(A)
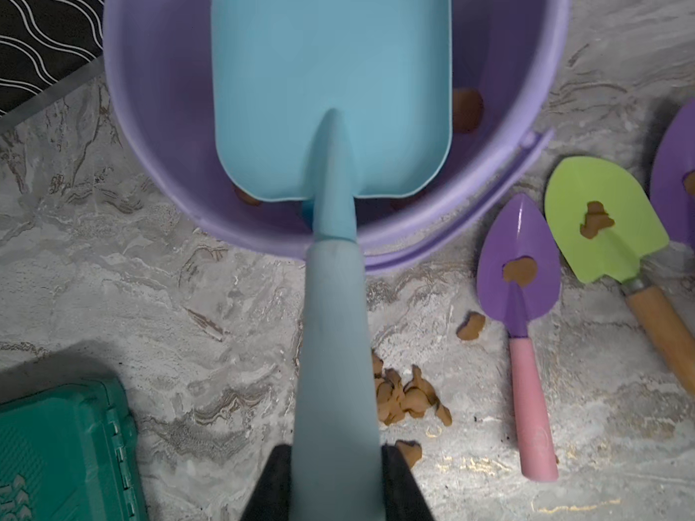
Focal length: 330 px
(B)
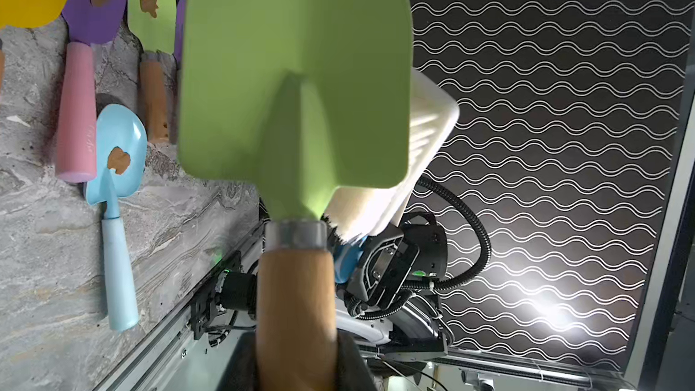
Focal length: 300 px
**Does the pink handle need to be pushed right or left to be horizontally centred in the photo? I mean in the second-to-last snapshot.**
left

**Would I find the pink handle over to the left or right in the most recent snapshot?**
left

